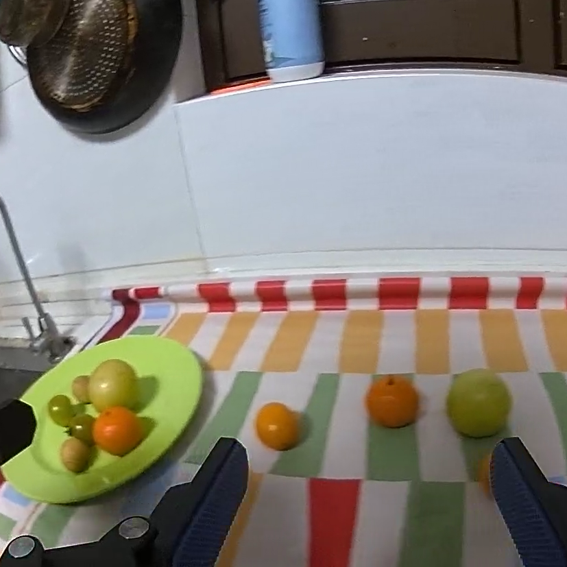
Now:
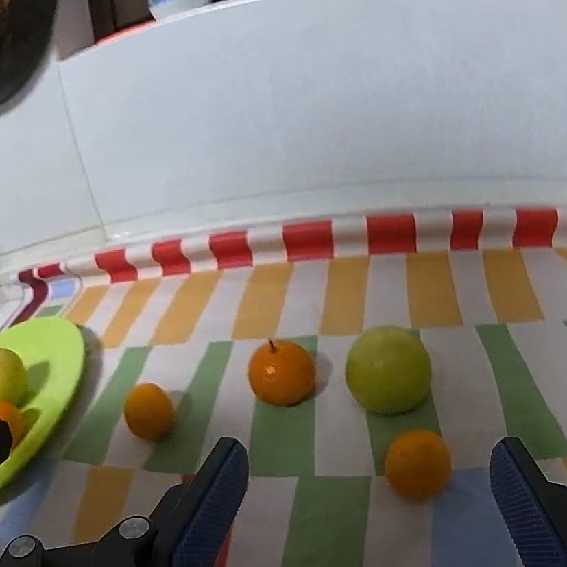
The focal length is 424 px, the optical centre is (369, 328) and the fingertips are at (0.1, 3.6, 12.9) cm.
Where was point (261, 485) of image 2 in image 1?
[377, 486]
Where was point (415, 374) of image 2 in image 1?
[502, 407]
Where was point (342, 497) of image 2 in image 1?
[444, 496]
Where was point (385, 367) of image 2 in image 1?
[482, 400]
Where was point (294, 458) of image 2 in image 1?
[404, 467]
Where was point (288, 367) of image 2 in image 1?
[404, 397]
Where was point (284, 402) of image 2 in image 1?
[395, 424]
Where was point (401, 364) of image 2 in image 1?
[493, 398]
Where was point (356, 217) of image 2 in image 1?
[442, 276]
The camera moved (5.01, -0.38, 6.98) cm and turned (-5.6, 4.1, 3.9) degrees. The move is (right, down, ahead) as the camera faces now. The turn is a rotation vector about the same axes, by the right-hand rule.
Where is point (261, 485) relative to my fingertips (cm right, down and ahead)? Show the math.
Same point in image 1: (377, 486)
Lens distortion: too large to triangulate
Estimated depth ≈ 20.7 cm
Right of the camera ≈ -5.7 cm
Down from the camera ≈ 8.2 cm
From the fingertips = (right, down, depth) − fingertips = (-5.7, 8.2, 20.7) − (0.1, 3.6, 12.9) = (-5.8, 4.6, 7.8) cm
Between the fingers? no
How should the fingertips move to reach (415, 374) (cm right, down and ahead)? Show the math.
Same point in image 1: (502, 407)
Lens distortion: too large to triangulate
Estimated depth ≈ 22.3 cm
Right of the camera = (x − centre x) × depth / focal length = (415 − 369) × 22.3 / 424 = 2.4 cm
Down from the camera = (y − centre y) × depth / focal length = (374 − 328) × 22.3 / 424 = 2.4 cm
From the fingertips = (right, down, depth) − fingertips = (2.4, 2.4, 22.3) − (0.1, 3.6, 12.9) = (2.3, -1.2, 9.4) cm
Between the fingers? no
